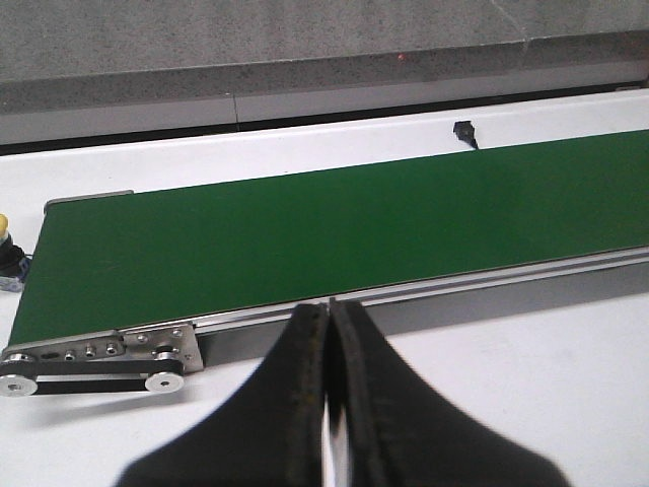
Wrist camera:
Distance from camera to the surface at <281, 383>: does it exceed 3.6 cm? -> Yes.
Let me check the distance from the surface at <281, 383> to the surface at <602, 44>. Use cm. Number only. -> 71.9
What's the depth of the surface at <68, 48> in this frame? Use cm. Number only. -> 60.2
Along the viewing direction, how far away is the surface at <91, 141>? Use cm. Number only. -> 62.7
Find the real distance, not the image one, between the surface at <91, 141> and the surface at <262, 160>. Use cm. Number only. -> 21.8
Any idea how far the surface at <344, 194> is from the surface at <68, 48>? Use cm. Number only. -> 40.0
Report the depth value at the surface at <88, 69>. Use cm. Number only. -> 56.7
